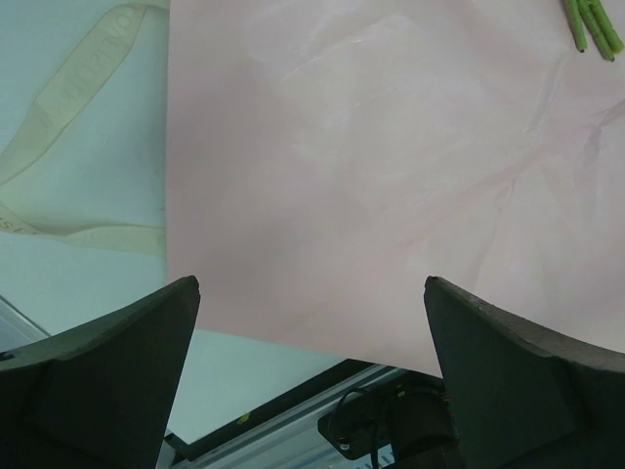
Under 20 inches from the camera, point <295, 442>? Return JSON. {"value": true}
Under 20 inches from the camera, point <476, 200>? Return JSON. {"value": true}
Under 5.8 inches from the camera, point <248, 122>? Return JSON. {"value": false}
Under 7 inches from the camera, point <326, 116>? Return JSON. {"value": false}
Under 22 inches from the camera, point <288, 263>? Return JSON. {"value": true}
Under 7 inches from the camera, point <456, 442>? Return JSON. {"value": false}
